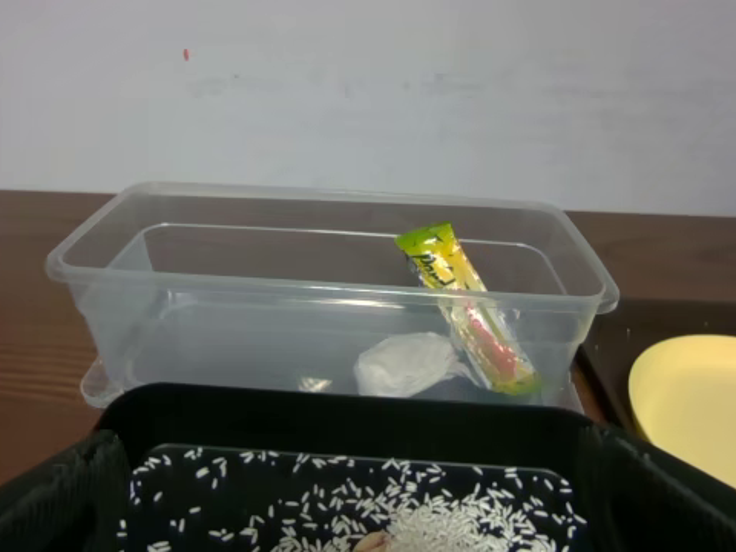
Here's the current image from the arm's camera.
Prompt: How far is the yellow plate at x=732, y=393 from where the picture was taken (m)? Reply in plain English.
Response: The photo places the yellow plate at a depth of 0.34 m.

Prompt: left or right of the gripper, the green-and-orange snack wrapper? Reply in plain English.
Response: The green-and-orange snack wrapper lies to the gripper's right.

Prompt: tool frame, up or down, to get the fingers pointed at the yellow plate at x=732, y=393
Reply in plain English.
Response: In the tool frame, pointing straight at the yellow plate at x=732, y=393 requires the gripper to move down.

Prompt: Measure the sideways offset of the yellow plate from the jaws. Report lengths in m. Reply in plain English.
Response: Measured sideways from the fingers, the position of the yellow plate is 0.26 m to the right.

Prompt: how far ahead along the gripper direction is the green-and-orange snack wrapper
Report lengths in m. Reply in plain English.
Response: Only counting the approach direction, the green-and-orange snack wrapper is forward of the fingertip plane by 0.25 m.

